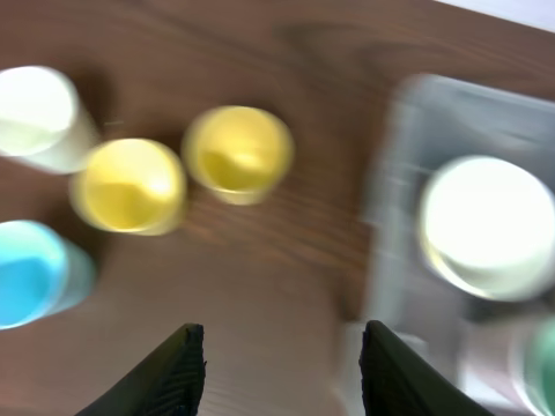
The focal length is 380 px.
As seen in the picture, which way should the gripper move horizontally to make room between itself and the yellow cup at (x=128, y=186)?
Right
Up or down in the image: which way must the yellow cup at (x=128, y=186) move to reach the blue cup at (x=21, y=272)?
Down
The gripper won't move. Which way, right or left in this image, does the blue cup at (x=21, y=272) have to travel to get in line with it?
Right
